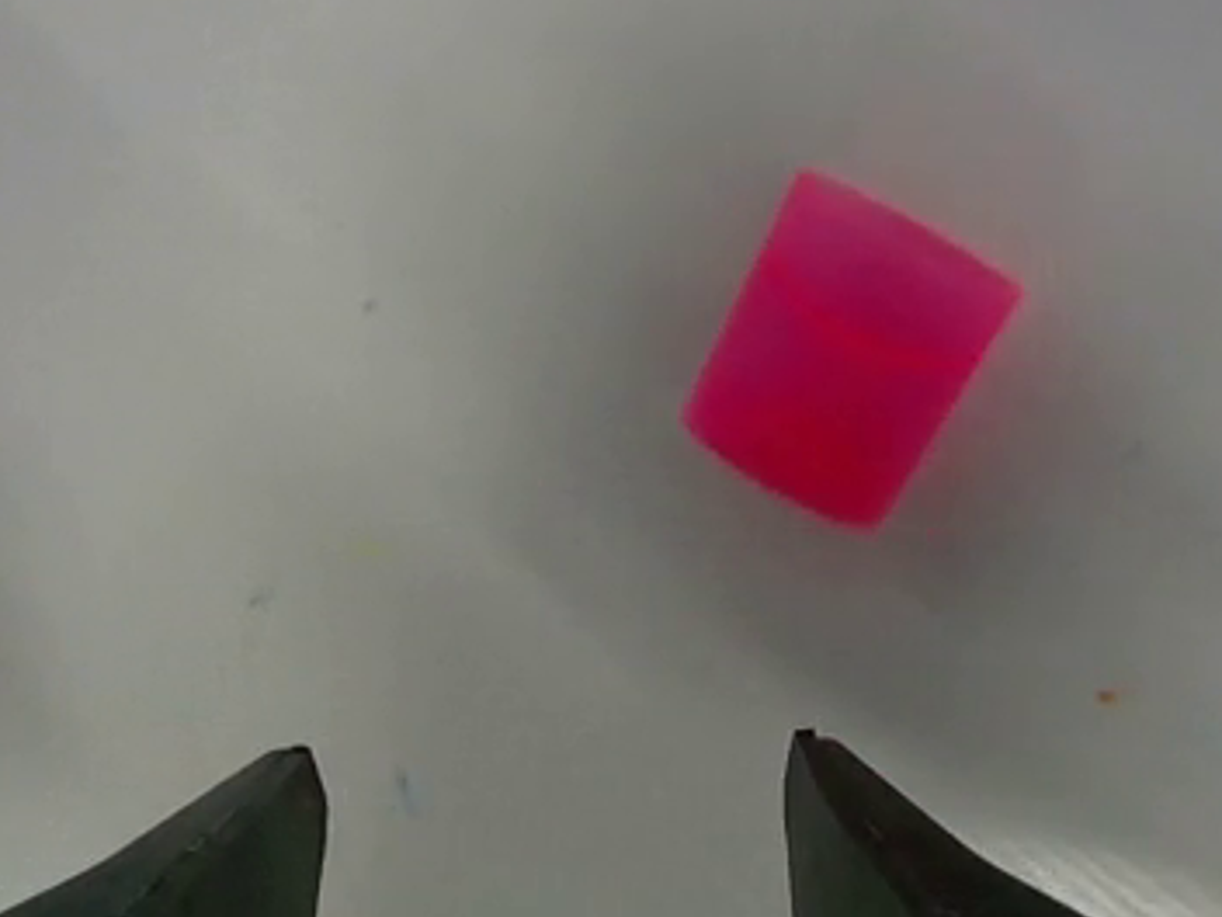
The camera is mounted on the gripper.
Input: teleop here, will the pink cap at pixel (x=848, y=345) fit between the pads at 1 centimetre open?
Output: No.
